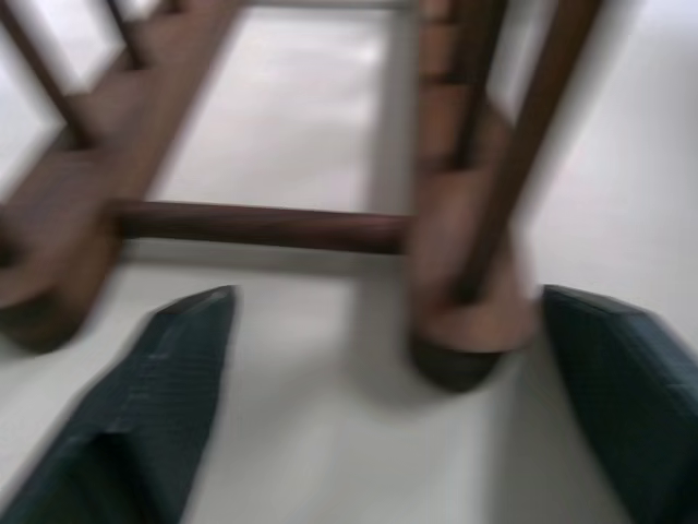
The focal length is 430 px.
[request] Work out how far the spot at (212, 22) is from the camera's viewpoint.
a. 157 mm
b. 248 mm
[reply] a.
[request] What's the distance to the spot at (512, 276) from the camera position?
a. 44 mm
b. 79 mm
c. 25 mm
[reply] b.
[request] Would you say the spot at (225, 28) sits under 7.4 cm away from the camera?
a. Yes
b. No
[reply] b.
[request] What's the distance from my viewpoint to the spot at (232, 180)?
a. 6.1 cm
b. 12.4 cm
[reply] b.
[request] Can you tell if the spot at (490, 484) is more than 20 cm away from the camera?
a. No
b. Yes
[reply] a.
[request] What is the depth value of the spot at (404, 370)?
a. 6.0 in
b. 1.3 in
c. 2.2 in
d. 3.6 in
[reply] d.
